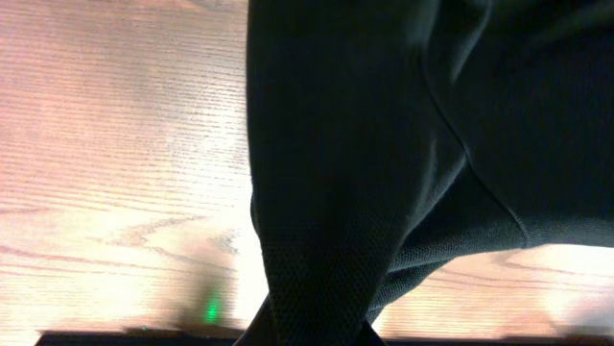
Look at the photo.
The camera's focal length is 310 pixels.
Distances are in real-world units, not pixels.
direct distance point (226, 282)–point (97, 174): 0.174 meters
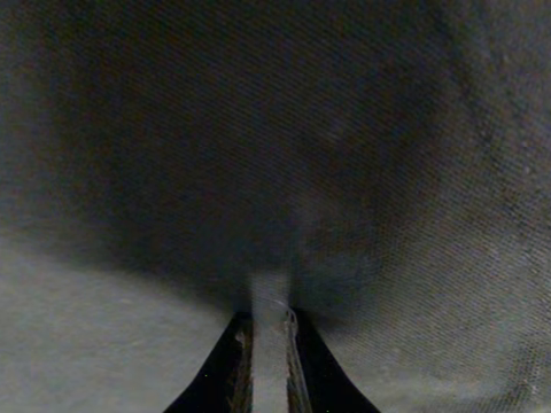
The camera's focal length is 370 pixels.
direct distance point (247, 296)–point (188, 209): 0.028 meters
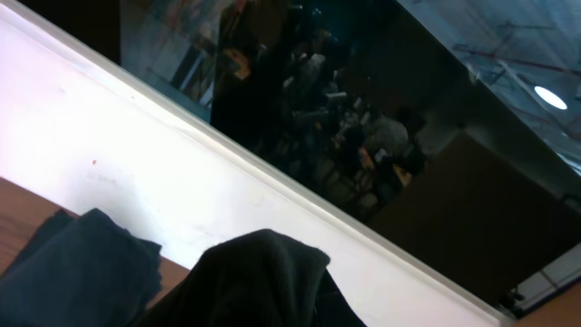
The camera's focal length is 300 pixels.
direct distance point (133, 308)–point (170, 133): 0.361 meters
